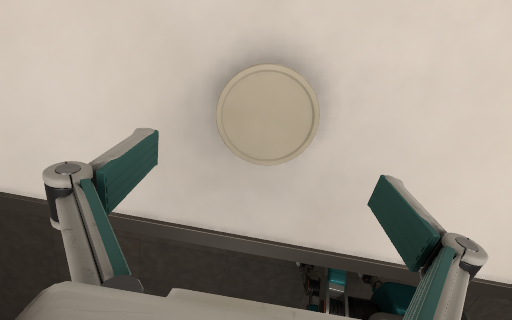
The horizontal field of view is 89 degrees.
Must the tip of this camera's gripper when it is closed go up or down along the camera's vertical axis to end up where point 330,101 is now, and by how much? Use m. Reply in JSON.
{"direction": "up", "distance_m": 0.073}

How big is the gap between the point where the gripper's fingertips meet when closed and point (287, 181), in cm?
17.7

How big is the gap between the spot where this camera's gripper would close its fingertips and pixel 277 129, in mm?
92

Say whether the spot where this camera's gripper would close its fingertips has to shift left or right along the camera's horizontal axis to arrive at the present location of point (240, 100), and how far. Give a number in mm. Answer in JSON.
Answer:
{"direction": "left", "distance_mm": 23}

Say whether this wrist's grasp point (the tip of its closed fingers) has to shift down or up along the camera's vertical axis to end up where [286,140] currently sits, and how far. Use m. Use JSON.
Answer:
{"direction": "up", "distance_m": 0.025}

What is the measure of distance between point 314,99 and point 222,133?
94 millimetres

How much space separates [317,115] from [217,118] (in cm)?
9.6

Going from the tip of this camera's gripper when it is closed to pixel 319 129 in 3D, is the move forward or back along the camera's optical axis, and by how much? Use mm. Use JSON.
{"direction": "forward", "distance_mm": 141}

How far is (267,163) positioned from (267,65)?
0.096 m

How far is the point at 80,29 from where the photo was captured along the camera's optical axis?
0.278 meters

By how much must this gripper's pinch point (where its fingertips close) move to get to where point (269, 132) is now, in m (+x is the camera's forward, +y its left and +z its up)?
(0.085, -0.005, 0.033)

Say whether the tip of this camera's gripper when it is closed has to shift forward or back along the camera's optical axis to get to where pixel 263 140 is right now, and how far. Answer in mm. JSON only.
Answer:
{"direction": "forward", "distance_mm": 89}

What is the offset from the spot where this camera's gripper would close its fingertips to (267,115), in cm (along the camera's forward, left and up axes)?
(7.8, -0.3, 4.8)

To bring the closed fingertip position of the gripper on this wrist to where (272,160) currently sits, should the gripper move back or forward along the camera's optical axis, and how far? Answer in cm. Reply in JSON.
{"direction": "forward", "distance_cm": 9.7}

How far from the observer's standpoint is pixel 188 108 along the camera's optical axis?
0.309m

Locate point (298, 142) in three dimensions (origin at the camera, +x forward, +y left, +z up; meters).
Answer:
(0.261, -0.043, 0.018)

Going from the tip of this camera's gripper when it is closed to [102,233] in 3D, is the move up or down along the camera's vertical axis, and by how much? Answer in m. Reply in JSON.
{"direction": "down", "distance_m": 0.018}

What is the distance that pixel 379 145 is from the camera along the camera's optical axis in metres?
0.318

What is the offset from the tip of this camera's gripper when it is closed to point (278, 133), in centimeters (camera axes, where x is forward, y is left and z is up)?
(8.5, -1.4, 3.2)

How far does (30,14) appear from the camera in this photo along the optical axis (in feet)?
0.899
